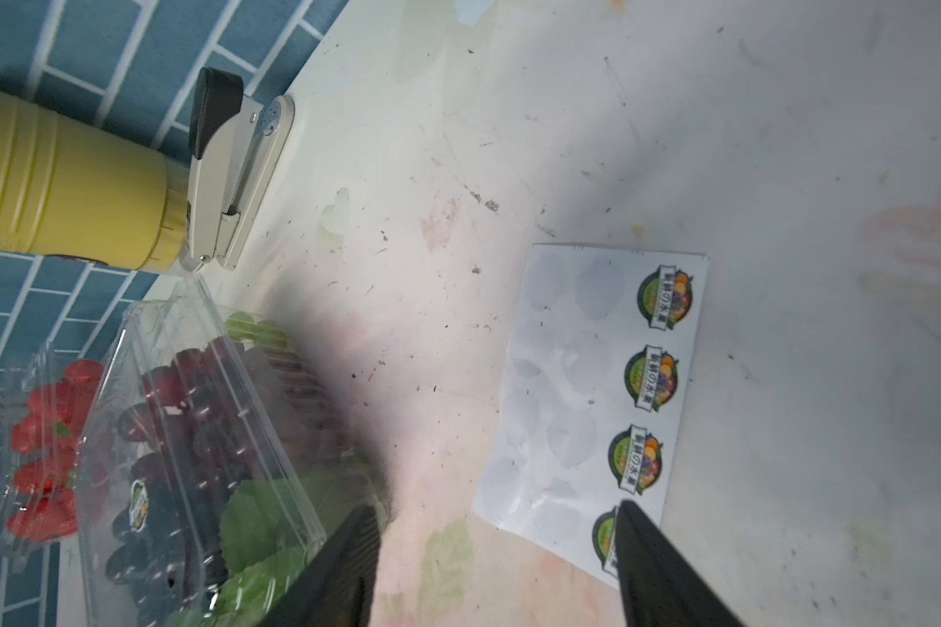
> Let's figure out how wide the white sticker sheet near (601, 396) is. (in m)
0.077 m.
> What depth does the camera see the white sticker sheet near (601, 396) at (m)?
0.158 m.
